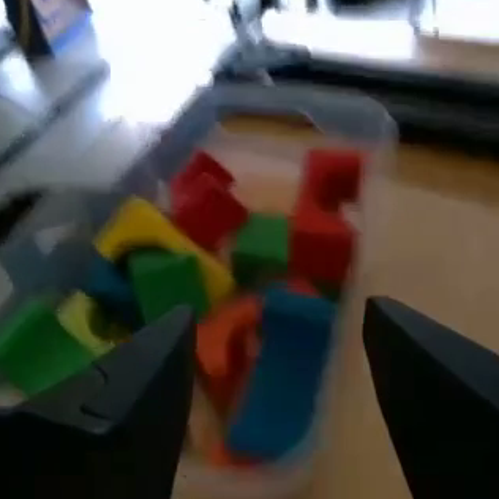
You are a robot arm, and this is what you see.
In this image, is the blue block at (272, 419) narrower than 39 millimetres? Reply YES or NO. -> YES.
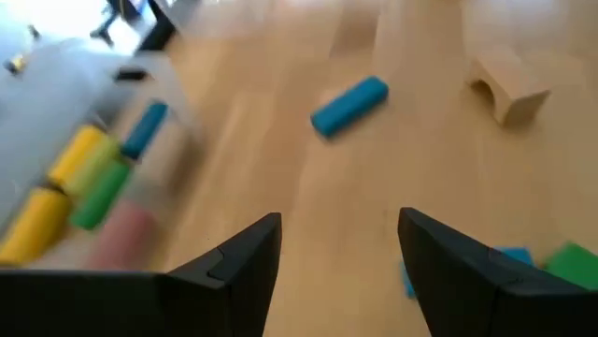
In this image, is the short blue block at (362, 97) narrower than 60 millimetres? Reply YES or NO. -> YES.
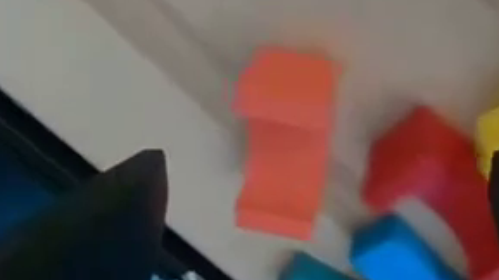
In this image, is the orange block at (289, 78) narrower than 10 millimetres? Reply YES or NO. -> NO.
